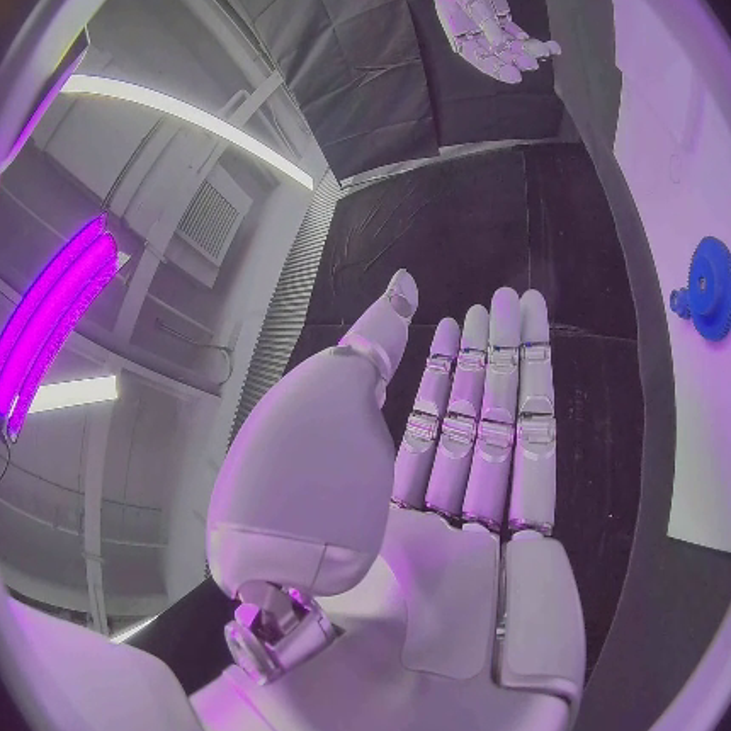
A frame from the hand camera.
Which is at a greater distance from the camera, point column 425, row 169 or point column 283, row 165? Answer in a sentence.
Of point column 425, row 169 and point column 283, row 165, the more distant from the viewpoint is point column 283, row 165.

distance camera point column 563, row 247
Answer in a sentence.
The distance from the camera to point column 563, row 247 is 587 mm.

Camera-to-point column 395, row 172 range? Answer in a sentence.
Seen from the camera, point column 395, row 172 lies at a depth of 1167 mm.

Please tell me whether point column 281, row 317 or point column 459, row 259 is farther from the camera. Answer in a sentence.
Of point column 281, row 317 and point column 459, row 259, the more remote from the camera is point column 281, row 317.

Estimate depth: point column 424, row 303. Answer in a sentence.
The range from the camera to point column 424, row 303 is 819 mm.

